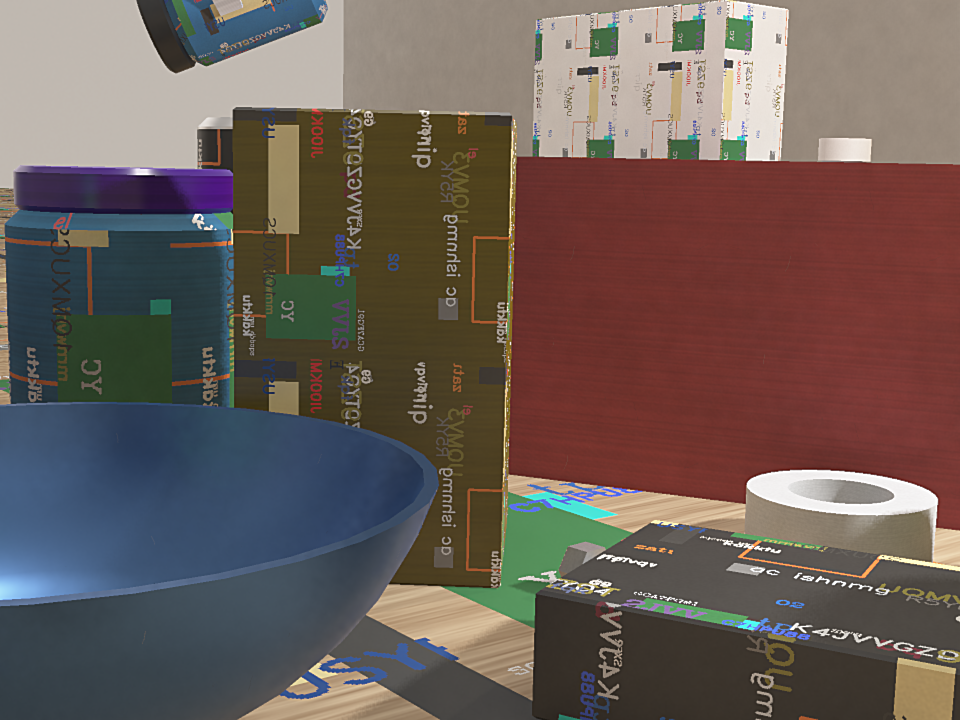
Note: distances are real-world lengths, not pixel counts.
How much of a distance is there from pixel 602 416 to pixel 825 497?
92 mm

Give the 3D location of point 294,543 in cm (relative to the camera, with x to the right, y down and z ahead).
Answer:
(-4.5, 4.5, 32.4)

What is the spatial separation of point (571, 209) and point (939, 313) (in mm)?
132

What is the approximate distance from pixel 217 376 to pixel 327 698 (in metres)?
0.188

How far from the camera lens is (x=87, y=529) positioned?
13.47 inches

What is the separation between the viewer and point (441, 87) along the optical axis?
509.6 centimetres

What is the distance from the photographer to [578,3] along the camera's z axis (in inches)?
175.17

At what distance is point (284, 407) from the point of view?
14.24 inches

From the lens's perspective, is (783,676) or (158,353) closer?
(783,676)

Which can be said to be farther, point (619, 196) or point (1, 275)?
point (1, 275)

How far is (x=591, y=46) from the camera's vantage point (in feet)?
2.808

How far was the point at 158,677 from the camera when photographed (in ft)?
0.701

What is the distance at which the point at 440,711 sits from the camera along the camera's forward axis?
0.930 feet

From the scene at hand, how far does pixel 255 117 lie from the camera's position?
13.81 inches

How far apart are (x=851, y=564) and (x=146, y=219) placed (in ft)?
0.829

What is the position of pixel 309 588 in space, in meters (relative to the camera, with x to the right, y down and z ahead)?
(-0.029, 0.039, 0.225)
